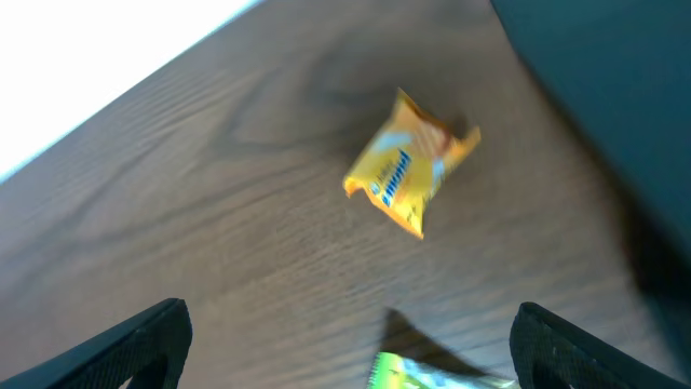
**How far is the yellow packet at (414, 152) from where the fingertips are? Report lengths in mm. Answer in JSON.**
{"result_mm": 135}

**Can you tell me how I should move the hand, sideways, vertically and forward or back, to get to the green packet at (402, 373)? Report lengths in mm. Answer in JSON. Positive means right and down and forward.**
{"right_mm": 31, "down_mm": 104, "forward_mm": 62}

